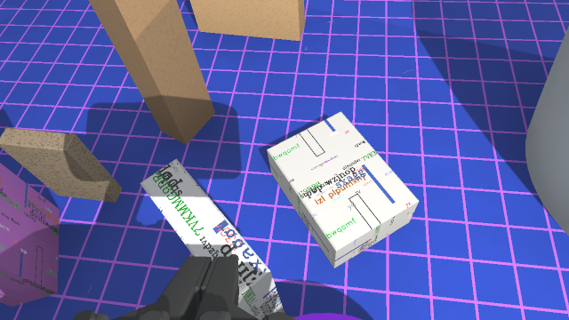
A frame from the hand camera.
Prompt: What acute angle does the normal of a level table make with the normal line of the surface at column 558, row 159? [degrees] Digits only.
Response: 80

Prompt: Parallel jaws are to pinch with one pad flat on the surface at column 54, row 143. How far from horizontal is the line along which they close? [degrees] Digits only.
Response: 88

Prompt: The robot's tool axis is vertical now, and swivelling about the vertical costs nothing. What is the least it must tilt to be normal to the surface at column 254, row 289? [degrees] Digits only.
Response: 89

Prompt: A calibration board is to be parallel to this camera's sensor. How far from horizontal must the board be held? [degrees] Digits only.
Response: 33

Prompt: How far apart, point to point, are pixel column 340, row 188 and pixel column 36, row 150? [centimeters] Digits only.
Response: 16.1

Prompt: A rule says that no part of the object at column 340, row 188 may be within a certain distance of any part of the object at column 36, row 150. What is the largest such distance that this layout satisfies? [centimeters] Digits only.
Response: 9.8

